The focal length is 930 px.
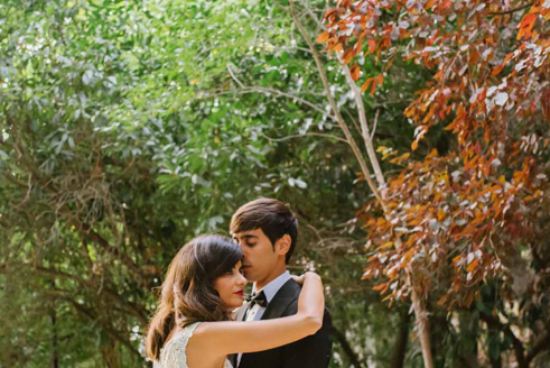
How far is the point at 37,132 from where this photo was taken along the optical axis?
8587 millimetres

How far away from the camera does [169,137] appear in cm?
819

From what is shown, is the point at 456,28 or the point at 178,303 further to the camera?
the point at 456,28

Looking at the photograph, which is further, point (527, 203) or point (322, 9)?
point (322, 9)

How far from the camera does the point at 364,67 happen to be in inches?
306

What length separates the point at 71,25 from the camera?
863cm

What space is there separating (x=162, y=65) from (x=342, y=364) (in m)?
6.95

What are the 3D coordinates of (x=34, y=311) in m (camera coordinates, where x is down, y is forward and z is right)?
(1.43, 10.31, -2.72)

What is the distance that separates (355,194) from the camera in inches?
357

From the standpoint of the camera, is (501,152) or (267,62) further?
(267,62)

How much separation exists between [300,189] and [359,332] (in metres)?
4.52

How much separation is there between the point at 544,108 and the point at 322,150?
12.7 ft

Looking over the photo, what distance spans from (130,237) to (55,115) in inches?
66.5

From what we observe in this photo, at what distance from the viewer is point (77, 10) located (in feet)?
27.8

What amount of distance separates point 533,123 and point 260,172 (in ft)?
8.25

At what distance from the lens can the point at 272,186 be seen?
8.37 meters

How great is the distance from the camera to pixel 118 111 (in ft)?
24.9

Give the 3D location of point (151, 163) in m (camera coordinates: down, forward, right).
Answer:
(-0.20, 8.71, -1.15)

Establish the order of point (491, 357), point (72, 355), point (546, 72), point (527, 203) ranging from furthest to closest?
point (72, 355), point (491, 357), point (527, 203), point (546, 72)

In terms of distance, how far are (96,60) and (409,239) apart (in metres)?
3.85

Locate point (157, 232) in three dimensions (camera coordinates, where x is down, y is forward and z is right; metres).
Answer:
(0.50, 9.51, -1.20)

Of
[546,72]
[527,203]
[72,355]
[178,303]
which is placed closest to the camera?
[178,303]

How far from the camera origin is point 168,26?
8520 mm
